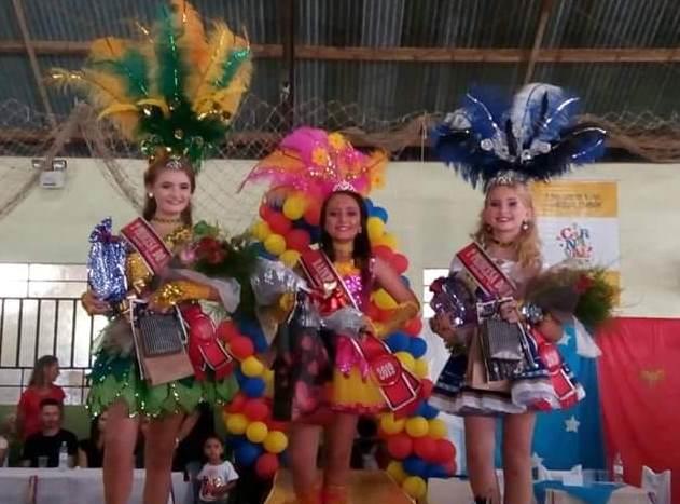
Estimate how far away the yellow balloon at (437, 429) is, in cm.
484.0
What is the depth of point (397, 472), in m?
4.83
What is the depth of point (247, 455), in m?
4.93
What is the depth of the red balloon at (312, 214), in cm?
452.7
